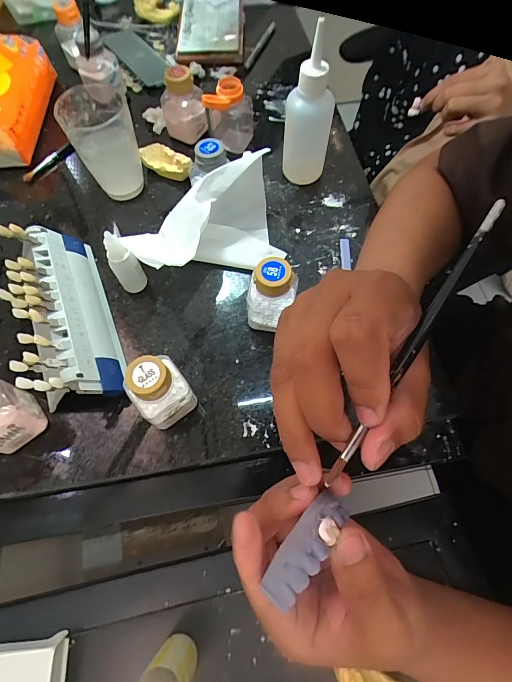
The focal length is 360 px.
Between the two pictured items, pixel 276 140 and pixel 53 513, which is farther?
pixel 276 140

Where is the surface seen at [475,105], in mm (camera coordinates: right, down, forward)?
(237, -255, 388)

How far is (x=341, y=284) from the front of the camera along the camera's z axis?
0.167 meters

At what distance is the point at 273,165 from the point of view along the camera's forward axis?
42.8 cm

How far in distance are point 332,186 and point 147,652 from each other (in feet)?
1.603

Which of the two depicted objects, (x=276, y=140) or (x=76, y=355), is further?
(x=276, y=140)

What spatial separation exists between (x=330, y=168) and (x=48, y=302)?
1.087 ft

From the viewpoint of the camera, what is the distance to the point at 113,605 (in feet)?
1.014

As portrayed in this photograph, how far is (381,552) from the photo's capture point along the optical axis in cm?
22.7

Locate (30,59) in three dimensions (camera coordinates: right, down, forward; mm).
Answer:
(-277, -347, 442)

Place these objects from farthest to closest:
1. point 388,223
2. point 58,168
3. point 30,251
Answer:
point 58,168 > point 30,251 > point 388,223

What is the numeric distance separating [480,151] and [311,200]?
0.163m

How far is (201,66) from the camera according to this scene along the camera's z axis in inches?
18.51

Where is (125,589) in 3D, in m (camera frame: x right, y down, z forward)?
(-0.115, 0.218, 0.314)

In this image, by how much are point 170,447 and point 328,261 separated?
0.236 metres

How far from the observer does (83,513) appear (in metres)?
0.335

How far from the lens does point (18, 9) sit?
533 millimetres

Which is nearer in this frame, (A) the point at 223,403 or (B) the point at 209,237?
(A) the point at 223,403

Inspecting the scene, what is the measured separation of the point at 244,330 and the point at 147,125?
1.024 feet

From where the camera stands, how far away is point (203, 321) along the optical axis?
0.344m

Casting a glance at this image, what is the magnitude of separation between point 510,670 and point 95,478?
0.302 metres

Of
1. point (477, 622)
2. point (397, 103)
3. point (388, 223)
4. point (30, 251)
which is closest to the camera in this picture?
point (477, 622)

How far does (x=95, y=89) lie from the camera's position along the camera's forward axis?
0.456 metres
